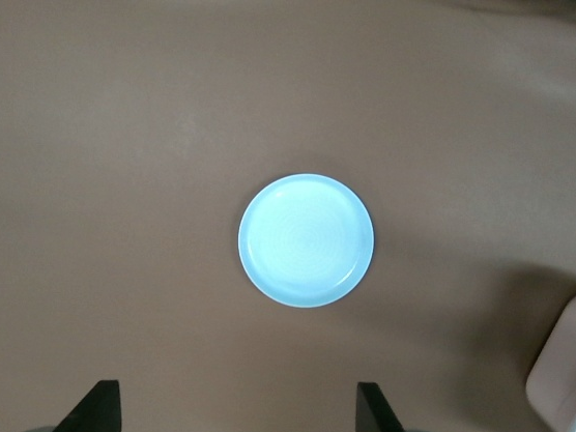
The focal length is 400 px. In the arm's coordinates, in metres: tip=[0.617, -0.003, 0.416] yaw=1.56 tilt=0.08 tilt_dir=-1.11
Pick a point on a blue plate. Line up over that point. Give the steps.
Blue plate: pixel (308, 239)
Spot straight below the gripper: (278, 259)
Gap right in the image ≈ 0.043 m
Gap up in the image ≈ 0.028 m
Image right, in the arm's axes = (cos(yaw), sin(yaw)) = (cos(1.56), sin(1.56)) = (0.011, 1.000)
Image up, in the arm's axes = (-sin(yaw), cos(yaw)) = (-1.000, 0.011)
Move = gap right × image right + gap up × image up = 0.043 × (0.011, 1.000) + 0.028 × (-1.000, 0.011) = (-0.028, 0.043) m
New position = tip + move = (0.617, -0.003) + (-0.028, 0.043) = (0.589, 0.040) m
Length of the move = √((-0.028)² + 0.043²) = 0.051 m
Lined up to begin with (within 0.02 m)? 0.051 ≥ 0.02, so no
